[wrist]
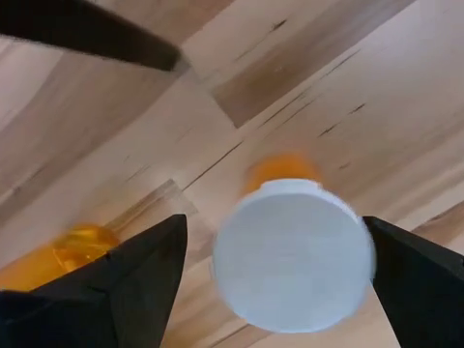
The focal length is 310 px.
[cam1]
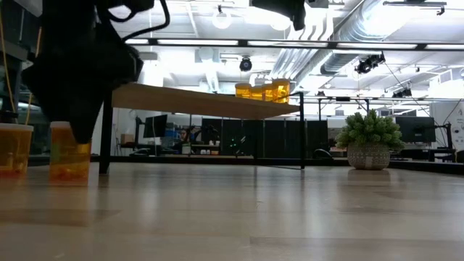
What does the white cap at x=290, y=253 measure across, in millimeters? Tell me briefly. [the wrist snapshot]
Around 46 mm across.

